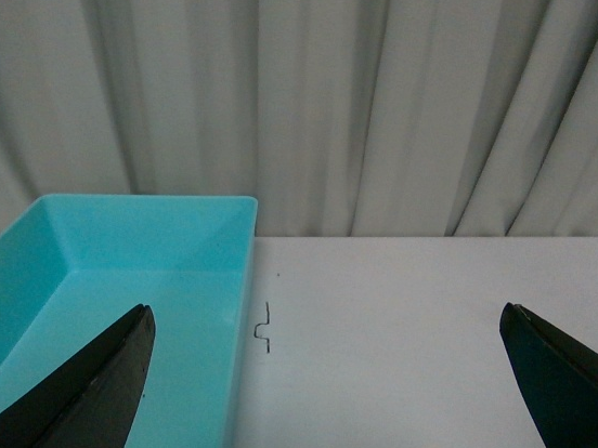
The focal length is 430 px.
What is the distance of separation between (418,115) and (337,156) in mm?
102

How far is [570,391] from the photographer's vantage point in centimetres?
8.2

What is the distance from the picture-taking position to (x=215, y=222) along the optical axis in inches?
18.84

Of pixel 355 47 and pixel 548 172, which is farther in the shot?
pixel 548 172

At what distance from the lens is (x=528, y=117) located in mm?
494

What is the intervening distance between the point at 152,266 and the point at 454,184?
384 mm

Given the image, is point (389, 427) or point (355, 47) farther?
point (355, 47)

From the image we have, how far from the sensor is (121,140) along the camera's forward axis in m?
0.48

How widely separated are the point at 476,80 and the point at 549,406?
1.456 feet

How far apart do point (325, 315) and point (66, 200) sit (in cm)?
31.0

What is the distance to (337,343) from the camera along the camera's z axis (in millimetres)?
434

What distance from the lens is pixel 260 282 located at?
1.655ft

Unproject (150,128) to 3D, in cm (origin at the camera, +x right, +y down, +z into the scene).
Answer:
(-16.8, -10.8, 48.0)

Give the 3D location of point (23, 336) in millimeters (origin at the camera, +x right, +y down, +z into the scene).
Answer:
(-277, 113, 422)

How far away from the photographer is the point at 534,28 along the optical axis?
457mm

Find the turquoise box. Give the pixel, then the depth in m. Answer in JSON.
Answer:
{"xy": [100, 308], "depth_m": 0.459}

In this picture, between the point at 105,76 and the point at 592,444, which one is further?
the point at 105,76

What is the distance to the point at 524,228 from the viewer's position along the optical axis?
600 mm
